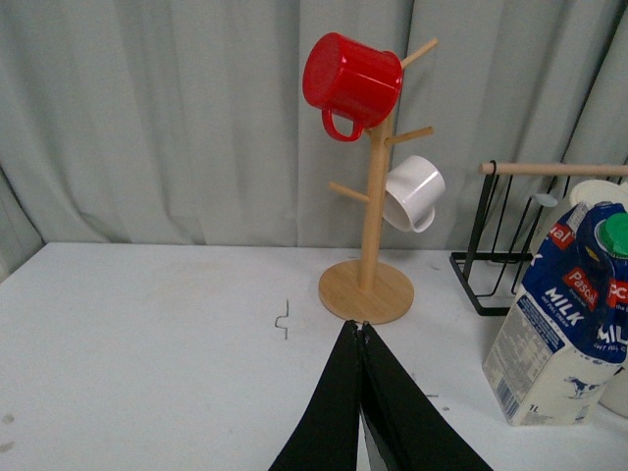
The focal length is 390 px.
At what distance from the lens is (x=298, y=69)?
46.7 cm

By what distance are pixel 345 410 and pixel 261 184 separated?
49.8 centimetres

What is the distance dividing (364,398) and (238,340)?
39.3cm

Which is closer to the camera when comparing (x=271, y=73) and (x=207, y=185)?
(x=271, y=73)

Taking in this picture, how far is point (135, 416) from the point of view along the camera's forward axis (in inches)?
14.47

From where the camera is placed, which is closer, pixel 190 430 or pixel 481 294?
pixel 190 430

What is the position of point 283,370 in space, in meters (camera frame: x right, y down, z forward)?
(-0.033, 0.137, 0.418)

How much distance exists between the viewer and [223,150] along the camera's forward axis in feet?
1.672

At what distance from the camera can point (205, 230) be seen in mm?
602

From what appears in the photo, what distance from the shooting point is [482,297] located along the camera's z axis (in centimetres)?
52.0

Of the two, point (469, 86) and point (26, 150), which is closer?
point (469, 86)

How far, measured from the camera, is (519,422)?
1.189 feet

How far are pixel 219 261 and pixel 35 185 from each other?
27.9 centimetres

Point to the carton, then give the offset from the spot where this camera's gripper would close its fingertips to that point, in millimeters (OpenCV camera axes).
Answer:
[564, 335], offset (192, 54, 210)

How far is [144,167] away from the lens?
524mm

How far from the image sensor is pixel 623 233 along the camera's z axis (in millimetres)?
270

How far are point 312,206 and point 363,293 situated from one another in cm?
14.6

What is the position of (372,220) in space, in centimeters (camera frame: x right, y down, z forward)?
(6.9, -2.5, 46.1)
